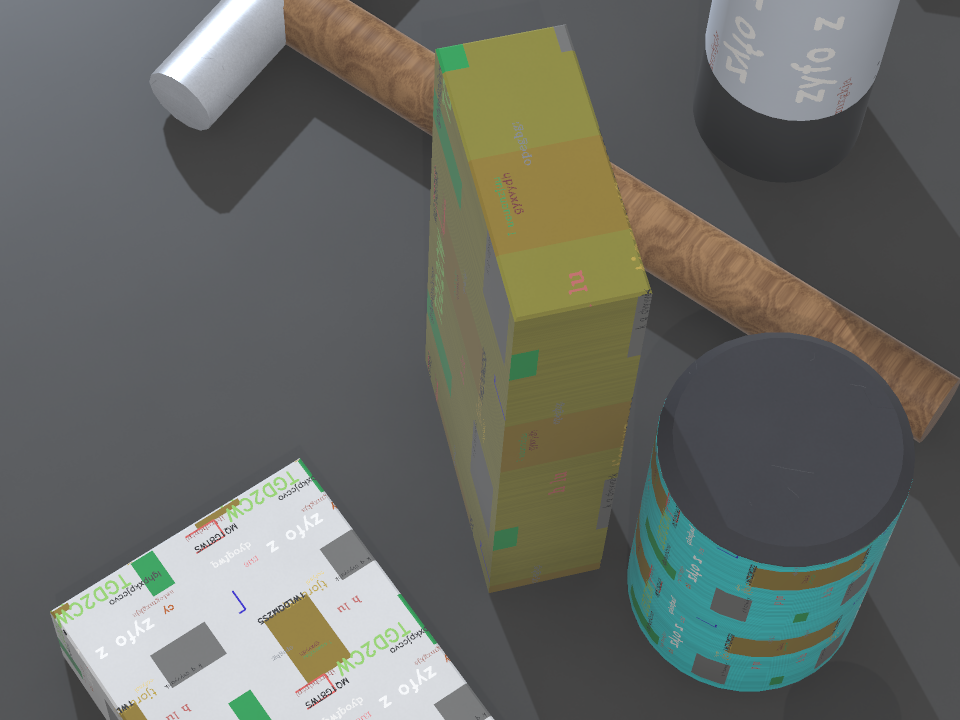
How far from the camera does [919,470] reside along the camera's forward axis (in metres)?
0.86

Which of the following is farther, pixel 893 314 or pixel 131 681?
pixel 893 314

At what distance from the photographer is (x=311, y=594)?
31.14 inches

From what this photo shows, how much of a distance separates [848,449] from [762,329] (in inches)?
5.04

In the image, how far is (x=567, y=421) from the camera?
73.3 centimetres

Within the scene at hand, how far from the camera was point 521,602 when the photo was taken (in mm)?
833

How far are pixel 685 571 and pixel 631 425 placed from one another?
11.2 centimetres

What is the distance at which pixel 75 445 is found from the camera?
2.800ft

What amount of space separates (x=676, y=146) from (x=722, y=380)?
0.18 m

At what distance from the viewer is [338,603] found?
790 mm

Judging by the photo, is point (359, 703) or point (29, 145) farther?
point (29, 145)

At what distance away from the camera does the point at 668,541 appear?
75.8 centimetres

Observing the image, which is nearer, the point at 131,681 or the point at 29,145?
the point at 131,681

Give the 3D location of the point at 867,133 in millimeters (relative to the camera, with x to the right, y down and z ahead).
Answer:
(137, -80, 920)

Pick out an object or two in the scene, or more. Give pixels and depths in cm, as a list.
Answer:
- box [530,303]: 67.2 cm

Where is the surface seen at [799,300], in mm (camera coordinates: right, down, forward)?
(105, -20, 859)

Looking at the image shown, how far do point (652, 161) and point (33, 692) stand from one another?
282 millimetres

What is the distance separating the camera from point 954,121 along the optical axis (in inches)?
36.35
